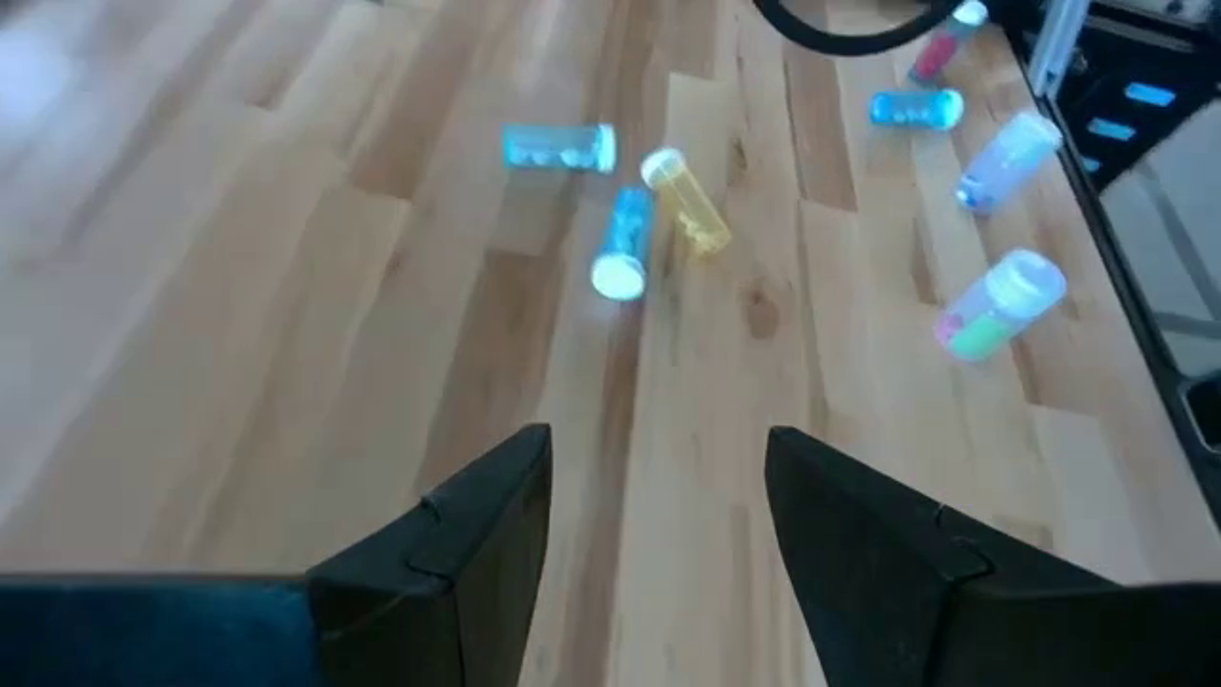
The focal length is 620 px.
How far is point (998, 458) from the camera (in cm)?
31.9
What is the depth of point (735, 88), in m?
0.444
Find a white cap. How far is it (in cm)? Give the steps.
Position in the image: (617, 275)
Opposite edges: (592, 277), (643, 277)
Size in the image = 643 - 592 = 51 px
Real size ≈ 2.6 cm
Distance from the camera = focal length * real size / size in the image = 620 * 2.6 / 51 = 31.6 cm
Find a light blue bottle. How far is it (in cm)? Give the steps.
Position in the image: (901, 107)
Opposite edges: (870, 109), (964, 109)
Size in the image = 964 - 870 = 94 px
Real size ≈ 7.0 cm
Distance from the camera = focal length * real size / size in the image = 620 * 7.0 / 94 = 46.2 cm
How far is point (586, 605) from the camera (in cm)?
24.5
